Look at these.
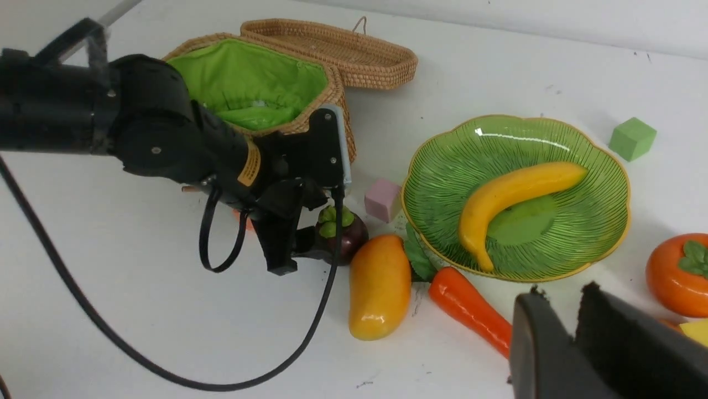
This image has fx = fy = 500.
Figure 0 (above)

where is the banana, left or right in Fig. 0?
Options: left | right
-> right
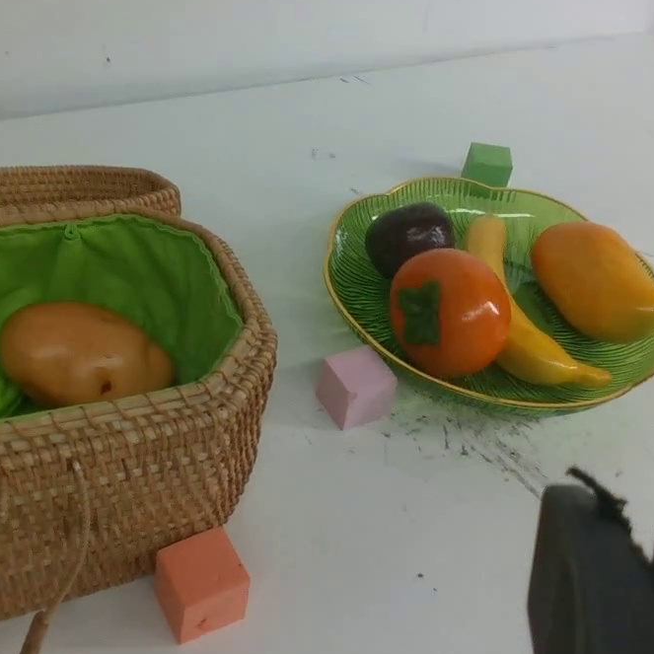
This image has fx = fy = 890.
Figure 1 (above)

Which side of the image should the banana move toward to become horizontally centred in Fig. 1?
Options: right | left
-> left
